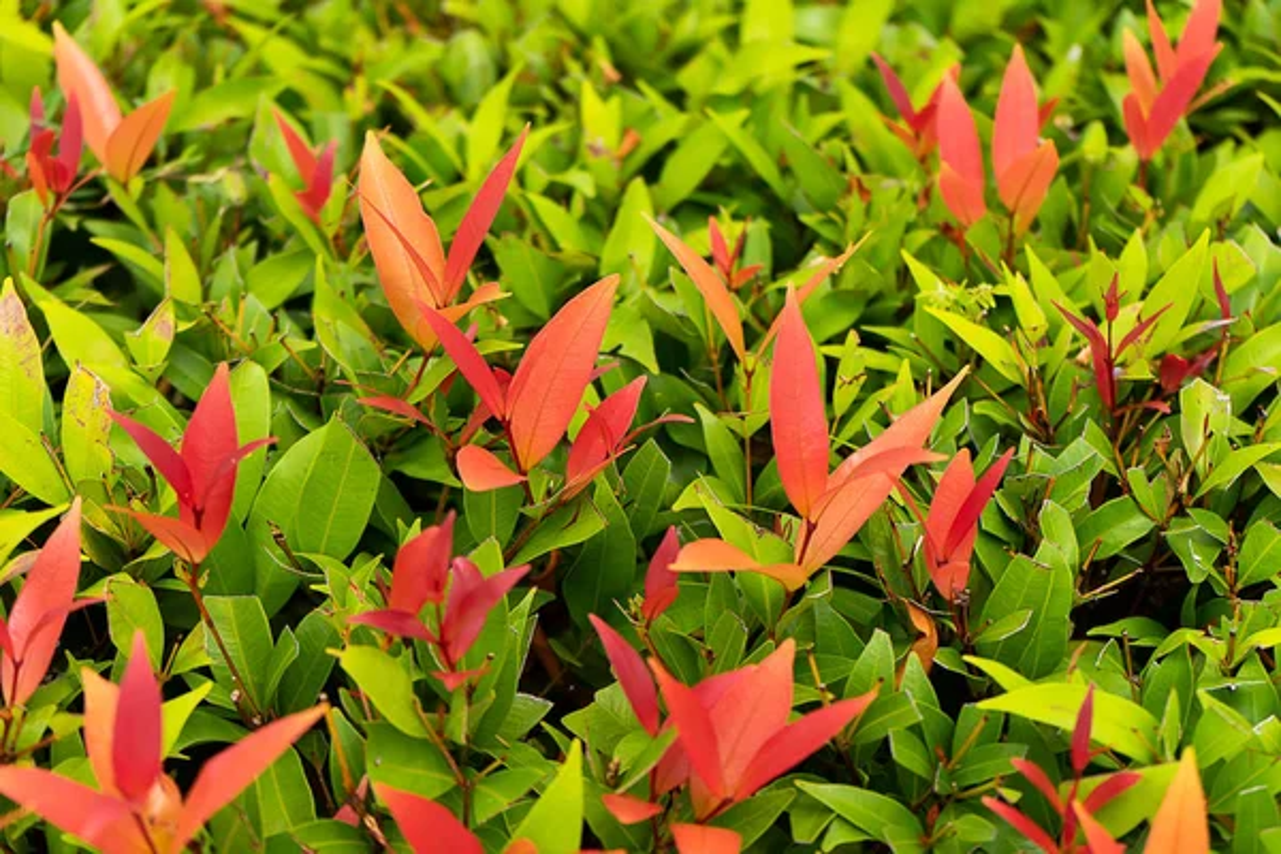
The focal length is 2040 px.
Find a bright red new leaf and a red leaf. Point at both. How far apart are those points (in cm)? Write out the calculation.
Bright red new leaf: at (195, 470), depth ≈ 52.0 cm
Red leaf: at (799, 413), depth ≈ 52.5 cm
Offset in the image plane ≈ 15.5 cm
Depth offset = 52.5 − 52.0 = 0.5 cm
Distance = √(offset in the image plane² + depth offset²) = √(15.5² + 0.5²) = 15.5 cm
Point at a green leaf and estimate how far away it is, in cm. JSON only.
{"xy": [1066, 707], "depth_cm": 50.1}
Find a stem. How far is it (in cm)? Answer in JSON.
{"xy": [220, 643], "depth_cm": 53.4}
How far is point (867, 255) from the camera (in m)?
0.683
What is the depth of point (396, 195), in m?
0.581
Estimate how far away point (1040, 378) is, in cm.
61.8
